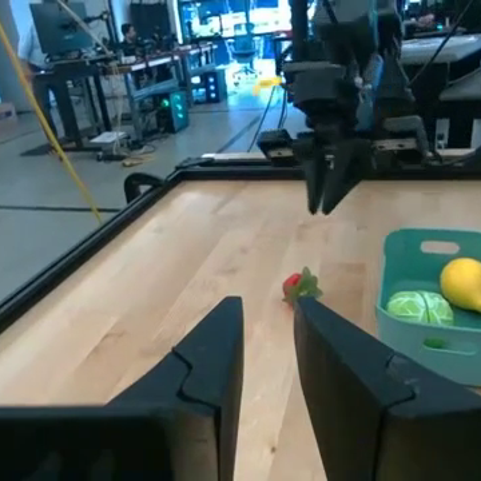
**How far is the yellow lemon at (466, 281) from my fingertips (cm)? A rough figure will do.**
About 33 centimetres from the yellow lemon at (466, 281).

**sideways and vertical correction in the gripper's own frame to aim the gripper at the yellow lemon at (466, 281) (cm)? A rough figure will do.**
The gripper should go 19 centimetres to the right and 10 centimetres down.

